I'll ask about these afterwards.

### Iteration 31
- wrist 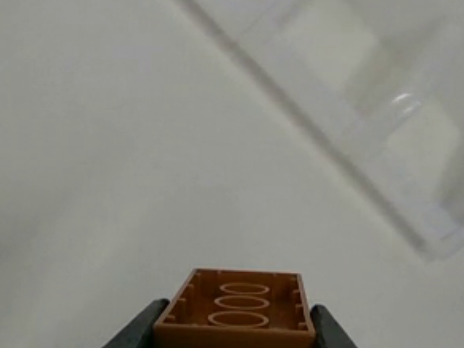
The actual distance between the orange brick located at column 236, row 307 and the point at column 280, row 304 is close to 0.7 inches.
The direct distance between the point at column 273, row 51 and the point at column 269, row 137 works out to 2.5 inches.
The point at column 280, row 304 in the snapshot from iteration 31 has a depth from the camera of 6.1 inches.

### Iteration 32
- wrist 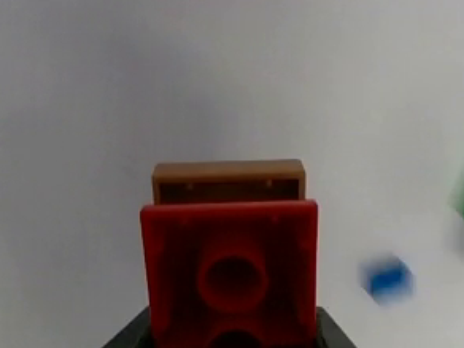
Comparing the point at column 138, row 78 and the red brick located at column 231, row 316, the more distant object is the point at column 138, row 78.

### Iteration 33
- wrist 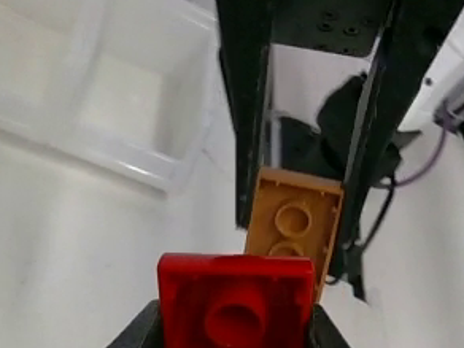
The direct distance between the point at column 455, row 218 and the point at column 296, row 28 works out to 24.8 inches.
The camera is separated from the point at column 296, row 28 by 9.4 inches.
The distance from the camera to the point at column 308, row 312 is 5.0 inches.
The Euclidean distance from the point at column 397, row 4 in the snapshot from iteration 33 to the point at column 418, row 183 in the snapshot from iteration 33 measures 25.4 inches.
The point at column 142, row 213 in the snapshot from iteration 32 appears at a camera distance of 4.3 inches.
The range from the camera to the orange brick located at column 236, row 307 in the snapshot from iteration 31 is 5.6 inches.
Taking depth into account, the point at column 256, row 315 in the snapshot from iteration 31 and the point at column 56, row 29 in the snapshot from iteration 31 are 13.6 inches apart.
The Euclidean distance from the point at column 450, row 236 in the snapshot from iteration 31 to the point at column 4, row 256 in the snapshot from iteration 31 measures 13.2 inches.
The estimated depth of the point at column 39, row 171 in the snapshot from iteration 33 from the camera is 20.5 inches.
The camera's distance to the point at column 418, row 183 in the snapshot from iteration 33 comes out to 31.6 inches.
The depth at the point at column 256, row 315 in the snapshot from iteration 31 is 5.3 inches.
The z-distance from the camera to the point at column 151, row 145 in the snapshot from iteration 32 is 7.0 inches.
